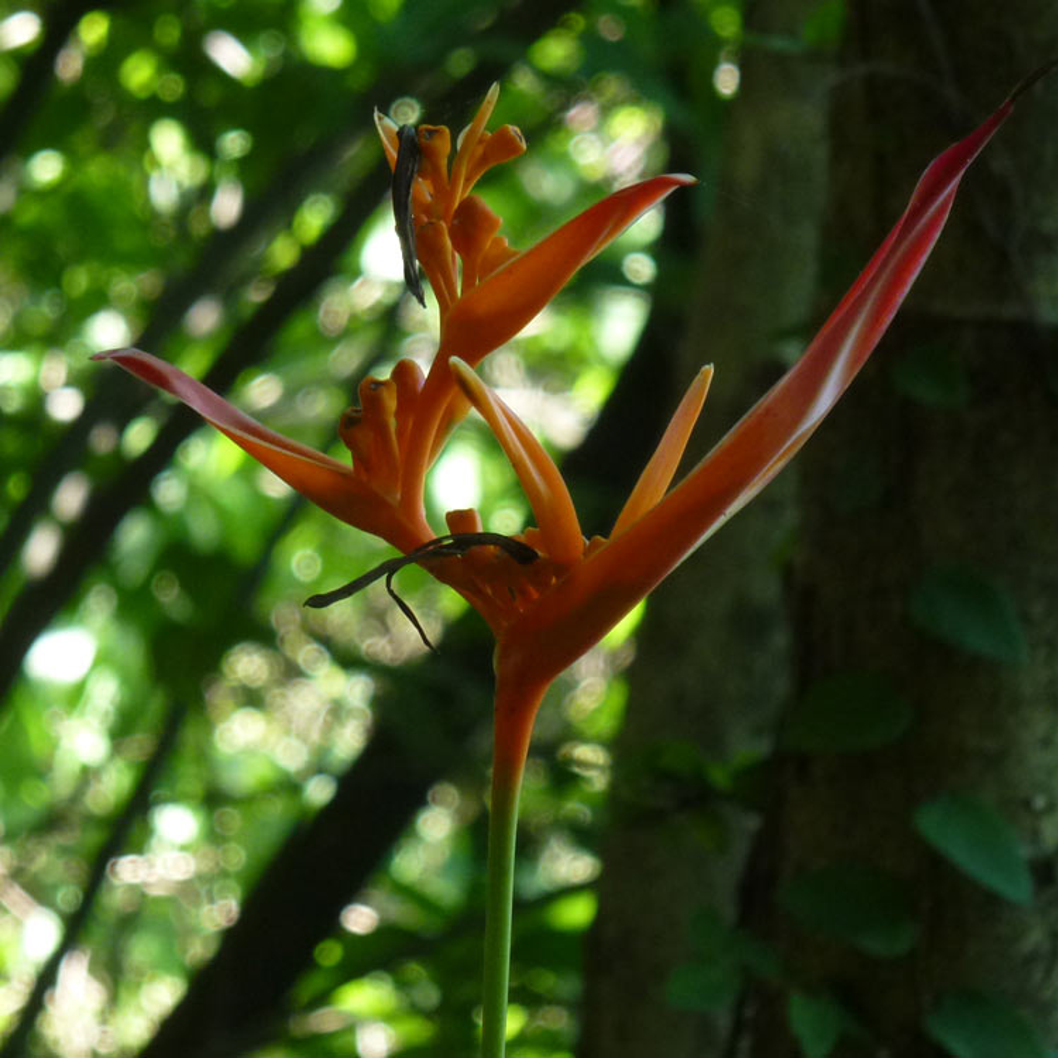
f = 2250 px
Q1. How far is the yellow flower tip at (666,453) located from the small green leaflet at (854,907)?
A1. My estimate is 36.9 centimeters.

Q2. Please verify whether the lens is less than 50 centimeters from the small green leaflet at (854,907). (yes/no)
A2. No

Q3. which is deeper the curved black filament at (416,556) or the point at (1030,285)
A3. It would be the point at (1030,285).

